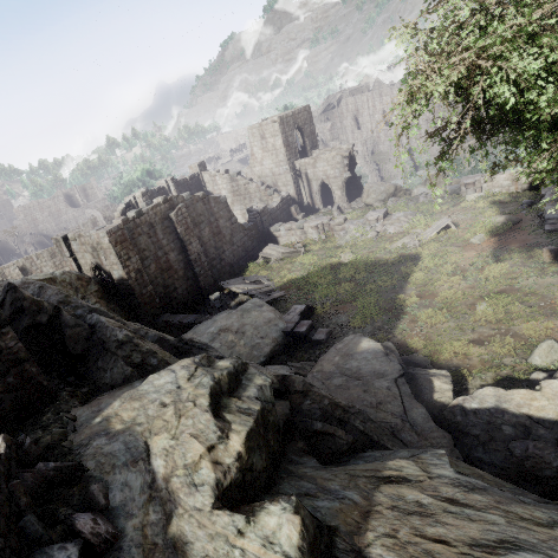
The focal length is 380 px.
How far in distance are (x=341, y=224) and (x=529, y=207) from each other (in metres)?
11.5

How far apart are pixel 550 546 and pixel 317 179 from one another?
38950 millimetres

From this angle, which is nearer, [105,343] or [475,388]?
[105,343]

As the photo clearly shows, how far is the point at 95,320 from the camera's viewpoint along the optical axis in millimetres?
7675

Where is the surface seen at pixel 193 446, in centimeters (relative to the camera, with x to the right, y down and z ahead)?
(-104, 203, 436)

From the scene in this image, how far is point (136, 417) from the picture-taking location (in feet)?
17.0

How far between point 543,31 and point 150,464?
32.8 ft

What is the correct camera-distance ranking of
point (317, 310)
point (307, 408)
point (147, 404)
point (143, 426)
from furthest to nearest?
point (317, 310), point (307, 408), point (147, 404), point (143, 426)

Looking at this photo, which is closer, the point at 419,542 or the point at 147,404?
the point at 419,542

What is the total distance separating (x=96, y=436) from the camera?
5003 millimetres

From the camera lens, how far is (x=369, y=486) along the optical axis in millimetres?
4471

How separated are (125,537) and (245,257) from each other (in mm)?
28069

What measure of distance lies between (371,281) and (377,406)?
38.2 ft

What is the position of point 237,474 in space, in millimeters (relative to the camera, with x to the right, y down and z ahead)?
(-486, 2247, 4151)

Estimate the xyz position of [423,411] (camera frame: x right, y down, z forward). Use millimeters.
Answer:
(3532, 3299, 9459)

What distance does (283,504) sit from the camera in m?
3.52

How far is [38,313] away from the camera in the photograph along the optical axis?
7.87m

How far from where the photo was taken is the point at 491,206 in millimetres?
24906

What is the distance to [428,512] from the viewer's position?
3.87 metres

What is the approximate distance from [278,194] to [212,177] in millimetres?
7730

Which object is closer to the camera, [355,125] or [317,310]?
[317,310]

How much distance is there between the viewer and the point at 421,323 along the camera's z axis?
15.8 metres

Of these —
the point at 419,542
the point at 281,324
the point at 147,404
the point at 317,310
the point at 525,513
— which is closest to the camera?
the point at 419,542
